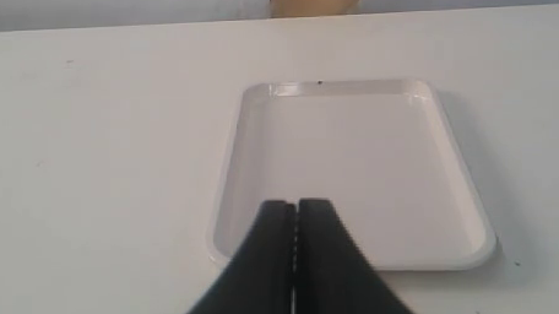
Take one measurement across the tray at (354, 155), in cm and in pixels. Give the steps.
Real span ≈ 17.3 cm
Edge pixels: (223, 175), (468, 175)
Span in pixels = 468 - 223 = 245 px
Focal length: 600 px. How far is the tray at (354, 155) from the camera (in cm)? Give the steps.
Depth = focal length × real span / span in pixels = 600 × 17.3 / 245 = 42.4 cm
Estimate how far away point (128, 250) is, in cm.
39.0
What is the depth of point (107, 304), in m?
0.353
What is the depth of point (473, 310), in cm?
33.6
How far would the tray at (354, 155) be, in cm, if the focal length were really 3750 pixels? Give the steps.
Depth = focal length × real span / span in pixels = 3750 × 17.3 / 245 = 264.8 cm
